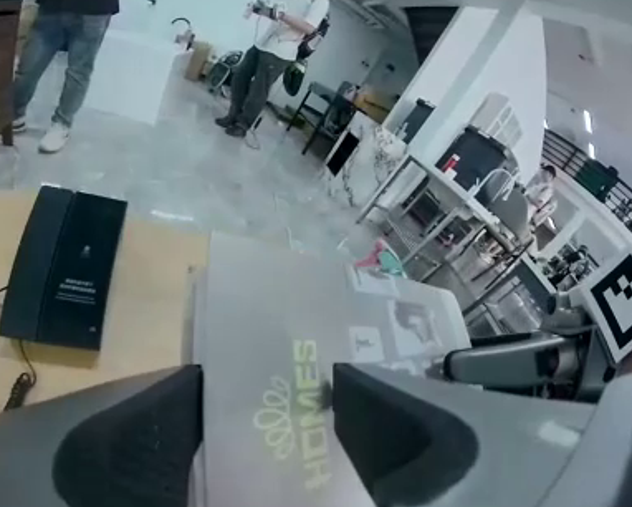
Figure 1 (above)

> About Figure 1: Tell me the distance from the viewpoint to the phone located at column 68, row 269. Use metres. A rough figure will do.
0.2
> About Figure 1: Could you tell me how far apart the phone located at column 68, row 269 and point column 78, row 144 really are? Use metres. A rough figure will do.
1.4
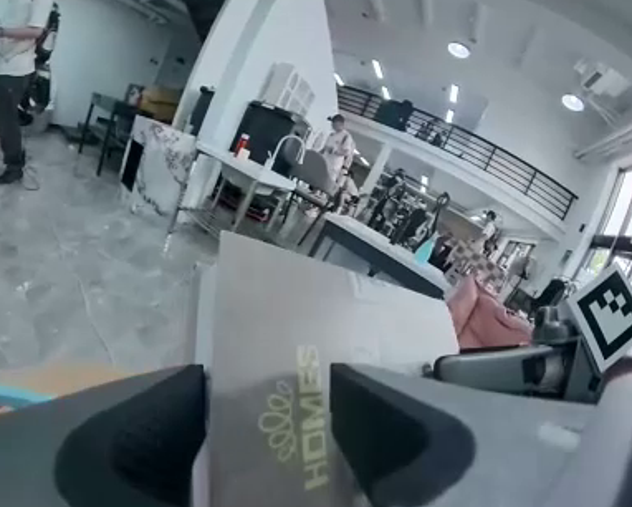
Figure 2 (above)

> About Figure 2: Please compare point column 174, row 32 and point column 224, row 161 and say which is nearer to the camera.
point column 224, row 161
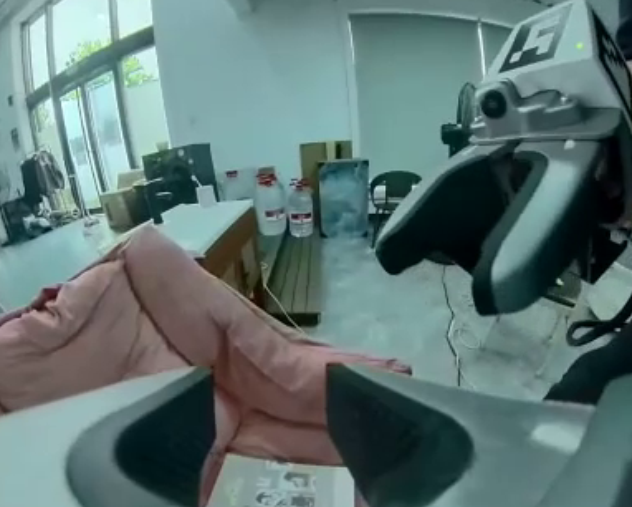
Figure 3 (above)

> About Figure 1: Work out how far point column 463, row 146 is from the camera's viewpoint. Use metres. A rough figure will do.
2.1
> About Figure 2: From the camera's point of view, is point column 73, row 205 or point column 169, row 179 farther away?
point column 169, row 179
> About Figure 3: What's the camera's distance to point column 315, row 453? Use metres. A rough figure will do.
0.5
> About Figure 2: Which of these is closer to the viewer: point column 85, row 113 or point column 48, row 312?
point column 48, row 312
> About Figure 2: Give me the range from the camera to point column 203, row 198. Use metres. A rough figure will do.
2.1
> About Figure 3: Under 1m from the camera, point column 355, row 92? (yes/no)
No
